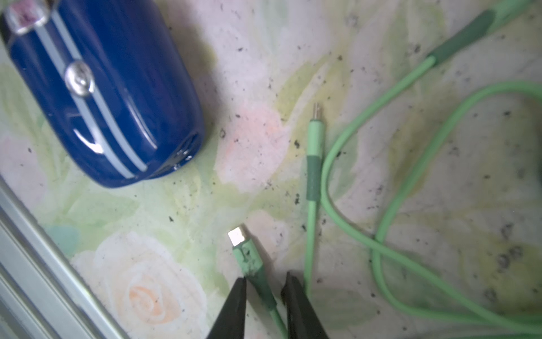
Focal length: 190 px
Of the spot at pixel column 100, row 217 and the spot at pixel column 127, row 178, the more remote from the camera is the spot at pixel column 100, row 217.
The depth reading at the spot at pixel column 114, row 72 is 2.4 inches.
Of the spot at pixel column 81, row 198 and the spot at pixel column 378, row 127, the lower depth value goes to the spot at pixel column 378, row 127.
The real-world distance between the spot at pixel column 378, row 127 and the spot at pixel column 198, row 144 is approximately 3.0 inches.
